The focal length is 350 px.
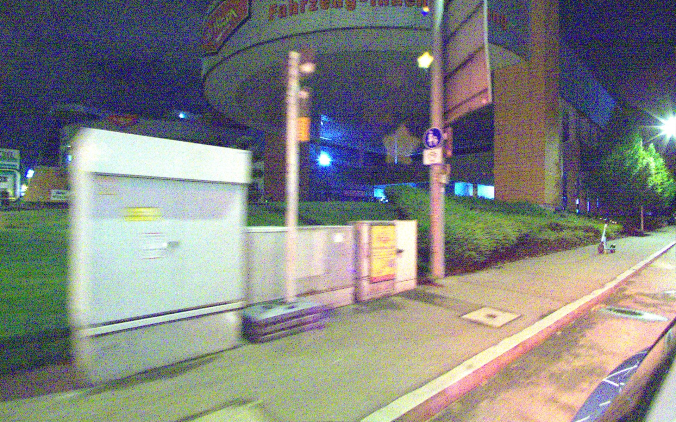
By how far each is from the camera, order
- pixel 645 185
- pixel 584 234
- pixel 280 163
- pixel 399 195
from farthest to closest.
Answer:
pixel 280 163, pixel 645 185, pixel 584 234, pixel 399 195

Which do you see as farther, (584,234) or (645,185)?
(645,185)

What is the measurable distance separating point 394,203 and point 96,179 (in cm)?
1306

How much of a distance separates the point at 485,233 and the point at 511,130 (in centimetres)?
1902

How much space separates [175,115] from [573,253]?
42.7 feet

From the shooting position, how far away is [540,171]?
2270 cm

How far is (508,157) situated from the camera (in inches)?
954

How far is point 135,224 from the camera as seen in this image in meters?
2.87

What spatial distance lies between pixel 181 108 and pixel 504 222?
1070 cm

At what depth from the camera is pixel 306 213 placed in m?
11.4

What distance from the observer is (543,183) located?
22.6 metres

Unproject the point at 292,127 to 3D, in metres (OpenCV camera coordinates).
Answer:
(-0.47, -0.88, 4.03)

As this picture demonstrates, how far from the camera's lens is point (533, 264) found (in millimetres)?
8971

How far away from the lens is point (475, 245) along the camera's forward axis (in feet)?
25.6

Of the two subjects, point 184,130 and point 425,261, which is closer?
point 425,261

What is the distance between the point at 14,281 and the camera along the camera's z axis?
4314 millimetres

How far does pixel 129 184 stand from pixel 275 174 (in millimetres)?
43951

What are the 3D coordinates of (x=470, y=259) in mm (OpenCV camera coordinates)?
(3123, 1161, 7983)

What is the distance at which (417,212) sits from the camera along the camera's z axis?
32.8 feet

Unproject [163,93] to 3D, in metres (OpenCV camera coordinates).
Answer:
(-1.40, -0.90, 2.88)

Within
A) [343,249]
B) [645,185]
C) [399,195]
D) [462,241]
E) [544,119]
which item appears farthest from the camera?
[645,185]

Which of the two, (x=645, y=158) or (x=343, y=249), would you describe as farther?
(x=645, y=158)

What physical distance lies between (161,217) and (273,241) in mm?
1427
